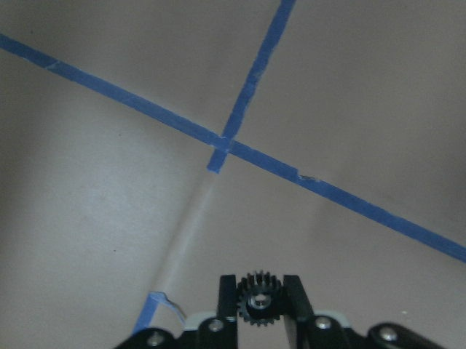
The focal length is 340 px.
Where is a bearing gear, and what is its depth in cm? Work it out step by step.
Pixel: (259, 290)
Endpoints: (258, 273), (261, 324)
Span in the image = √((261 - 258)² + (324 - 273)²) = 51 px
True span ≈ 2.2 cm
Depth = focal length · true span / span in the image = 340 · 2.2 / 51 = 14.7 cm
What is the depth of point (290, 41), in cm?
22.7
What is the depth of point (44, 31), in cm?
24.5
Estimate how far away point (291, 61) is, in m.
0.228
